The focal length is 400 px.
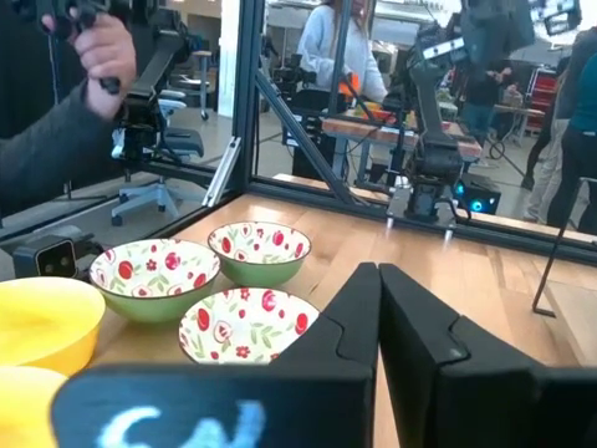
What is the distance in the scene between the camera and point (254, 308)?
38.1 cm

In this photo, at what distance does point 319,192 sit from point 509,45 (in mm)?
454

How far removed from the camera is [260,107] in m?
0.819

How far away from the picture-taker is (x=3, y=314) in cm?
35.6

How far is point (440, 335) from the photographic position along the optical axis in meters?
0.067

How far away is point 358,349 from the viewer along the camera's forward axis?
2.48 inches

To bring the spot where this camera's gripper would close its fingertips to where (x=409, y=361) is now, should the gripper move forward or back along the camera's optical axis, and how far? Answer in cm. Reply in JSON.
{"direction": "back", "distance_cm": 3.2}

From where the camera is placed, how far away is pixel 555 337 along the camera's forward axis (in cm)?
44.7

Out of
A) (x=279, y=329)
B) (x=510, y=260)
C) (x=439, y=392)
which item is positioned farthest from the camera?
(x=510, y=260)

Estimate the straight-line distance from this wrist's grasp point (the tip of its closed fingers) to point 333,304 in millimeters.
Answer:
31

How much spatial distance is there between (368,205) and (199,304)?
0.473m

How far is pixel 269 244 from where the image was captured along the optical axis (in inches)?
20.78

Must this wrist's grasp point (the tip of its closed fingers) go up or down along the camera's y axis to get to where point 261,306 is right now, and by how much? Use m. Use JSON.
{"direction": "down", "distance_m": 0.058}

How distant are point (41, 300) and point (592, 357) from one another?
19.60 inches

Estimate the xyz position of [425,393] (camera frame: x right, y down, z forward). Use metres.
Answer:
(0.022, 0.029, 0.067)

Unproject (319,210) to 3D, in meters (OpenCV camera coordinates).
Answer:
(0.041, -0.025, 0.782)

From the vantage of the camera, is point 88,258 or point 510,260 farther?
point 510,260

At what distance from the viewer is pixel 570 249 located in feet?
2.235

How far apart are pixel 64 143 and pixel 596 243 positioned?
88.1 cm

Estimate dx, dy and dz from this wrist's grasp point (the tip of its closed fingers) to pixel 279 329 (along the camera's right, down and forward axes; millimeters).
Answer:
(-37, 78, 270)

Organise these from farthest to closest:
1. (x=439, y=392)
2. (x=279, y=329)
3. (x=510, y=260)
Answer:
(x=510, y=260) > (x=279, y=329) > (x=439, y=392)

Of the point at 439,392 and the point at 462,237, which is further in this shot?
the point at 462,237

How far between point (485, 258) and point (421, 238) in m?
0.112

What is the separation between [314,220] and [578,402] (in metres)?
0.696

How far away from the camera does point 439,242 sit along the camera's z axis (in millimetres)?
688

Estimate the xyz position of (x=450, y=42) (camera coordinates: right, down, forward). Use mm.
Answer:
(190, -226, 489)

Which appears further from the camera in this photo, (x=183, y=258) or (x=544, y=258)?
(x=544, y=258)
